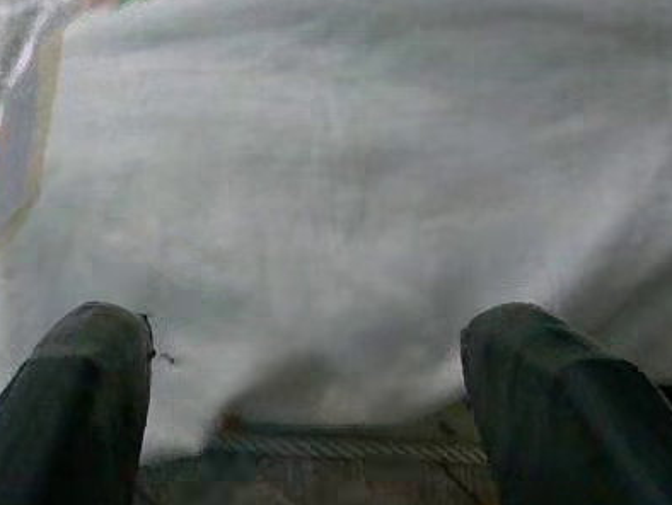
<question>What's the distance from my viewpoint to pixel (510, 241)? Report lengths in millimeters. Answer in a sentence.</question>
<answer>Pixel (510, 241) appears at a camera distance of 247 mm.</answer>
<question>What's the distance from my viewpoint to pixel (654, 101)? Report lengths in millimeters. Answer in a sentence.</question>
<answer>Pixel (654, 101) appears at a camera distance of 245 mm.</answer>
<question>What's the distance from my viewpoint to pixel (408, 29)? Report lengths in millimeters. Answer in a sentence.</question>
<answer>Pixel (408, 29) appears at a camera distance of 242 mm.</answer>
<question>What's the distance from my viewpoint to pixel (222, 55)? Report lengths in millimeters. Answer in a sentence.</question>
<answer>Pixel (222, 55) appears at a camera distance of 247 mm.</answer>
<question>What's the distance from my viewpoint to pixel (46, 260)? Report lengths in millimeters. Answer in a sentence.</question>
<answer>Pixel (46, 260) appears at a camera distance of 249 mm.</answer>
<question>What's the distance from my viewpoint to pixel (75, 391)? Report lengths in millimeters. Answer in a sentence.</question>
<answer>Pixel (75, 391) appears at a camera distance of 67 mm.</answer>
